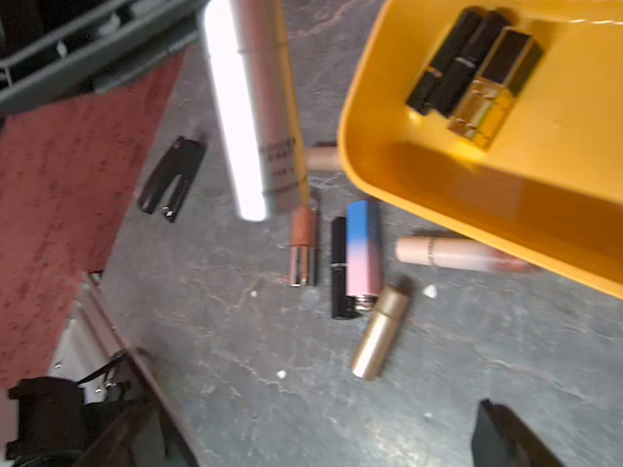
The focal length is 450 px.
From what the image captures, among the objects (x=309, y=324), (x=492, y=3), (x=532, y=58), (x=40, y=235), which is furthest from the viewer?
(x=40, y=235)

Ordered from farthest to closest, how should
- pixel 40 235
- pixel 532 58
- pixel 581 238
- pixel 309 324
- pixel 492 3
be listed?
1. pixel 40 235
2. pixel 309 324
3. pixel 492 3
4. pixel 532 58
5. pixel 581 238

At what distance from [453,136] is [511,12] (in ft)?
0.298

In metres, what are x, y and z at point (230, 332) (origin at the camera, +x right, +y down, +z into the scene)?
(-0.082, 0.091, 0.471)

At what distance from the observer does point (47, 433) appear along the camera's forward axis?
0.422m

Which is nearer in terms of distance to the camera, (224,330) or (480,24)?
(480,24)

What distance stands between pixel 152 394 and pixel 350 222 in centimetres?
33.4

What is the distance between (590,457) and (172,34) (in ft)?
0.920

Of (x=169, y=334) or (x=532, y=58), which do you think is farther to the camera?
(x=169, y=334)

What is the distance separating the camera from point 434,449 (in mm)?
311

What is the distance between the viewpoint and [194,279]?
1.746 ft

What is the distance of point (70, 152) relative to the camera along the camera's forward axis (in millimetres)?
669

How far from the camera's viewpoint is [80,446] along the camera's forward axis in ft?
1.435

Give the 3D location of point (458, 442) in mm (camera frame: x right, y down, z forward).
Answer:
(94, 121, 301)

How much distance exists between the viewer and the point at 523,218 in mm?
288

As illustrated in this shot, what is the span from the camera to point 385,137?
0.347 m

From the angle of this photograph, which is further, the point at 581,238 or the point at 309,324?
the point at 309,324

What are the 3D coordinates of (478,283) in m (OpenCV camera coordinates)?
(0.112, 0.029, 0.306)

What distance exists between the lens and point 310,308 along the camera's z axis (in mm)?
404

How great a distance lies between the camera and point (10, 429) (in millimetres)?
403

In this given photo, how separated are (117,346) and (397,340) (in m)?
0.440

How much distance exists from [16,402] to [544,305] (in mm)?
444

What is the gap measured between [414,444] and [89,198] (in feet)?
1.982
